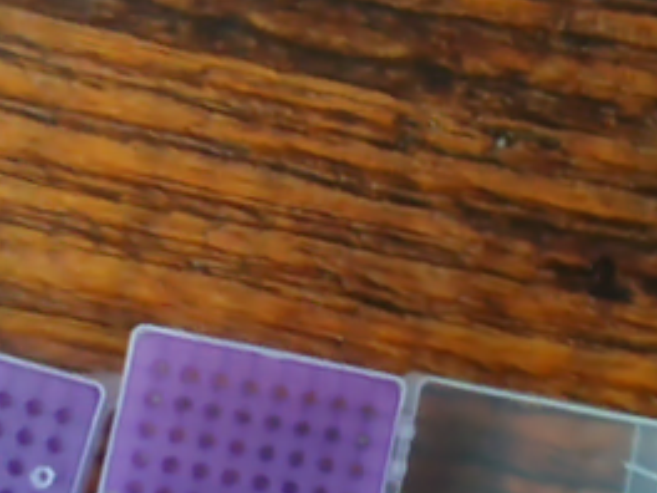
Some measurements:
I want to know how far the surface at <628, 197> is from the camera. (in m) About 0.377 m
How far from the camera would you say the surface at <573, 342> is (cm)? About 37.4 cm
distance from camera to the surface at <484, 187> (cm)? About 37.7 cm
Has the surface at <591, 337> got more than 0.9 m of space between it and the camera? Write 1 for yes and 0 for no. 0
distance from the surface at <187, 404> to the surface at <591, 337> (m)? About 0.138 m
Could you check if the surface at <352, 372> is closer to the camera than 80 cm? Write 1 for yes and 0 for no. 1
